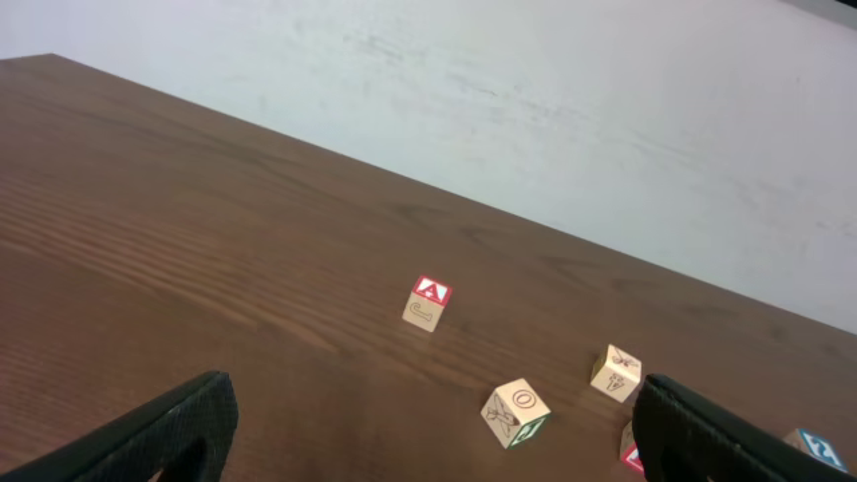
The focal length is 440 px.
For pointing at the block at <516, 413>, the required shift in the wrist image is down.
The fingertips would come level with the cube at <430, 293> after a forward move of 0.235 m.
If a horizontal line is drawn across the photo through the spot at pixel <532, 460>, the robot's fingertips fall above it.
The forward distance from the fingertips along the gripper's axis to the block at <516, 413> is 0.136 m.
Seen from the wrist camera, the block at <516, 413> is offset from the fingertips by 0.056 m to the right.
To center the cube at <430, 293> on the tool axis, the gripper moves 0.001 m to the left and 0.126 m down.
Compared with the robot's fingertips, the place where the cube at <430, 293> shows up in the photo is higher.
